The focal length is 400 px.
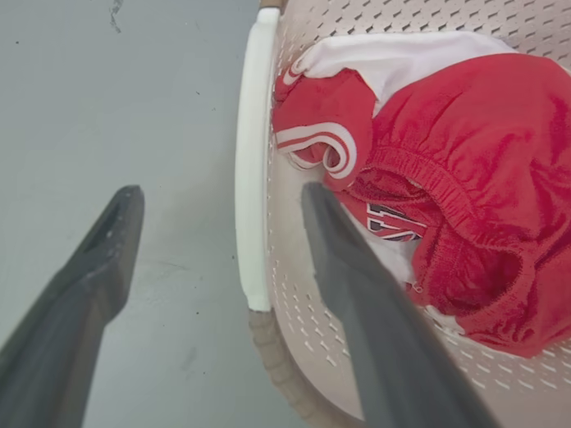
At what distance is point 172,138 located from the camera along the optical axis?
30.7 centimetres

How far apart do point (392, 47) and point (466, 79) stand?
5.3 centimetres

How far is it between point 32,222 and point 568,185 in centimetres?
37.7

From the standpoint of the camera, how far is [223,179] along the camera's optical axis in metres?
0.30

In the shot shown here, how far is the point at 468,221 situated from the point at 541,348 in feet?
0.30

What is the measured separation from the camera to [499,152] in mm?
252

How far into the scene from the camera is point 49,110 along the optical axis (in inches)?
11.87

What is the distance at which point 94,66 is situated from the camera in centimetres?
30.3

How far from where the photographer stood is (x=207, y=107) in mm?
305

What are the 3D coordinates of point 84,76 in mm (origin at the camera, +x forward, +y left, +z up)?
(303, 164, 112)

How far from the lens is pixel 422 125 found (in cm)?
26.5

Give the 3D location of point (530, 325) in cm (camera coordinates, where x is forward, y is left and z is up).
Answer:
(25.9, -14.3, -6.5)

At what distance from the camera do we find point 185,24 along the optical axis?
304 millimetres

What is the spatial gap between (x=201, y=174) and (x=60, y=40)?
0.17 m

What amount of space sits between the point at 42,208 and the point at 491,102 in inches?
13.03

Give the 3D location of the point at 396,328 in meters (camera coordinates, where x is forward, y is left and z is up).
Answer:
(0.069, -0.017, -0.018)

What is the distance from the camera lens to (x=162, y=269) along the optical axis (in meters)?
0.31

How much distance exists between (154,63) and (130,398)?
0.868 feet
